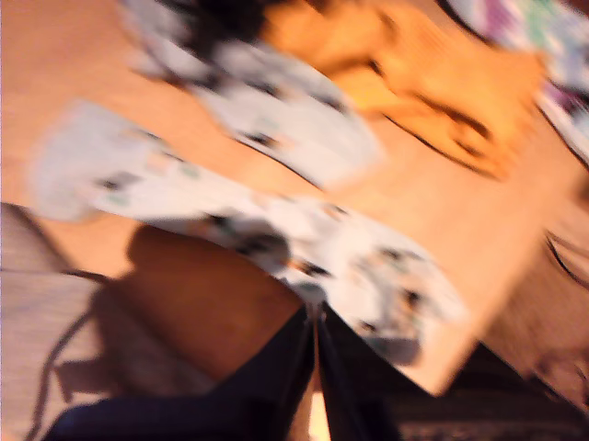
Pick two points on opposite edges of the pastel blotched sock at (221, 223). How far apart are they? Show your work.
Physical span ≈ 28.8 cm
Endpoints: (45, 149), (448, 319)
Span in pixels = √((448 - 45)² + (319 - 149)²) = 437 px
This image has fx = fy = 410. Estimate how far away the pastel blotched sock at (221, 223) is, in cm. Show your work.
Distance = focal length × physical span / span in pixels = 410 × 28.8 / 437 = 27.0 cm
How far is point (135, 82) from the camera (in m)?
0.30
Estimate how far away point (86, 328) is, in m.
0.23
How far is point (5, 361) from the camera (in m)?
0.23
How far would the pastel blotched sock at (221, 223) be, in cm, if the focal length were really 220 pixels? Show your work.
Distance = focal length × physical span / span in pixels = 220 × 28.8 / 437 = 14.5 cm
